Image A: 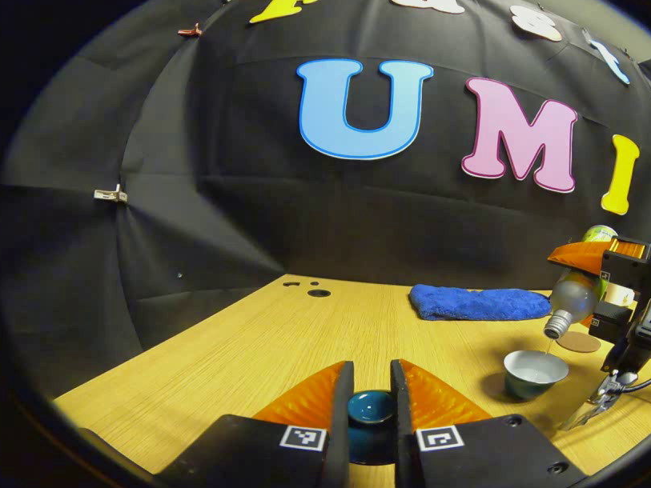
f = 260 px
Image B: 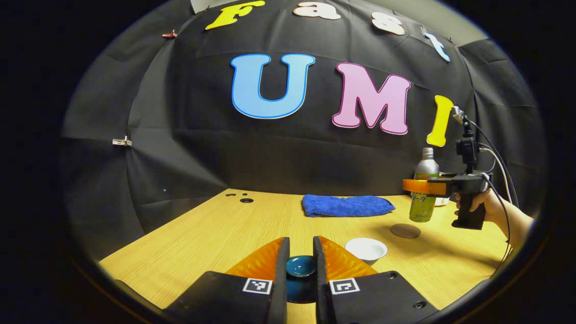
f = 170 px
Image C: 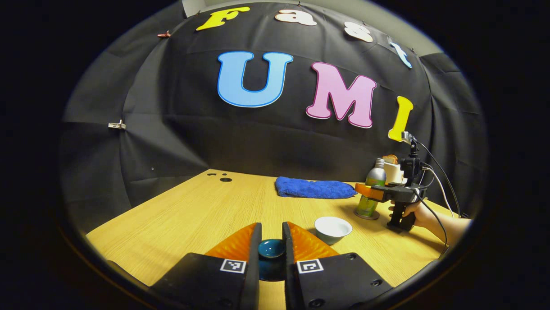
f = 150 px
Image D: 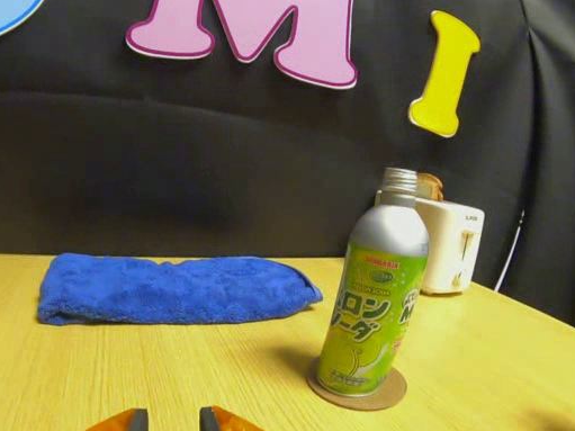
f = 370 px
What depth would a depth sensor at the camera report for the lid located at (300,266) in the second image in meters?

Close to 0.092 metres.

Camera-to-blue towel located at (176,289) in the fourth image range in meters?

About 0.396 metres.

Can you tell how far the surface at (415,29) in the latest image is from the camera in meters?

The depth is 0.618 metres.

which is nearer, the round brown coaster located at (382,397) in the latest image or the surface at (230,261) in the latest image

Closer: the round brown coaster located at (382,397) in the latest image

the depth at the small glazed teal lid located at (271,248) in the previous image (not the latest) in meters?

Somewhere near 0.091 metres.

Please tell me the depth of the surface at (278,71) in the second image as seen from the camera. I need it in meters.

The camera is 0.558 metres from the surface at (278,71) in the second image.

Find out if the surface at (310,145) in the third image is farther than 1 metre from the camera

Nope.

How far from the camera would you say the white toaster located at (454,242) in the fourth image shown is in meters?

Looks like 0.551 metres.

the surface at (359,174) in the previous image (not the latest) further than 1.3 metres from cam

Nope.

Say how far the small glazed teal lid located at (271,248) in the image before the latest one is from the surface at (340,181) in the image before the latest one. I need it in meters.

0.740 metres or so.

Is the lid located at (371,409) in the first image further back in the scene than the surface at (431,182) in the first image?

Nope.

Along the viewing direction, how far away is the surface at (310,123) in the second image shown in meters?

Its depth is about 0.620 metres.

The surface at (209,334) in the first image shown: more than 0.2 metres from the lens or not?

Yep.

